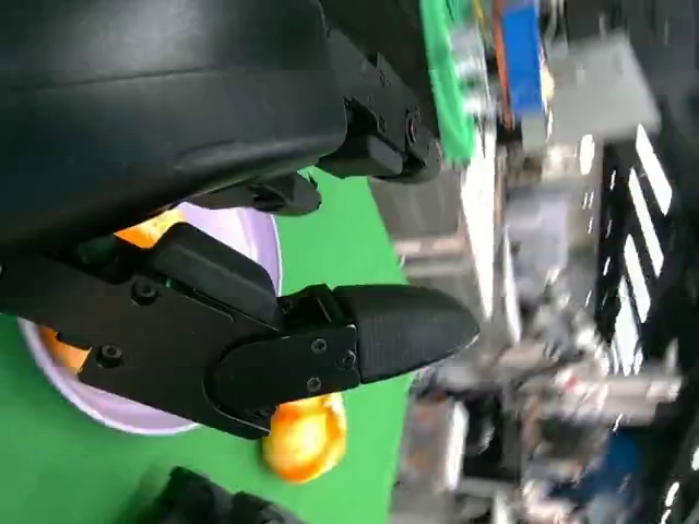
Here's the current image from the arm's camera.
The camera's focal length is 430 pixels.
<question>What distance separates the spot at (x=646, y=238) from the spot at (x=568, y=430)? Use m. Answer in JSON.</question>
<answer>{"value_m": 2.61}</answer>
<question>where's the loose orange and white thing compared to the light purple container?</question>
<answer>it's sitting on the green surface next to the light purple container.</answer>
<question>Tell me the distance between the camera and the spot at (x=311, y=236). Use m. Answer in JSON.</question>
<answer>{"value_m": 0.46}</answer>
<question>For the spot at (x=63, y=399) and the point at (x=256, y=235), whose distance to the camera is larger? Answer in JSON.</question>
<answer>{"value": "point at (x=256, y=235)"}</answer>
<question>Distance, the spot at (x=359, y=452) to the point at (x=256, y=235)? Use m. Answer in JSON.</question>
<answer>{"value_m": 0.32}</answer>
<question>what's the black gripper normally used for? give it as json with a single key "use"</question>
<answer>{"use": "grasping and holding objects"}</answer>
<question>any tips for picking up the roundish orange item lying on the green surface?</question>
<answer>grip it gently, don't squash it</answer>
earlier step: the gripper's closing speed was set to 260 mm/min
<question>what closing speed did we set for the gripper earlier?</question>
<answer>260 mm/min</answer>
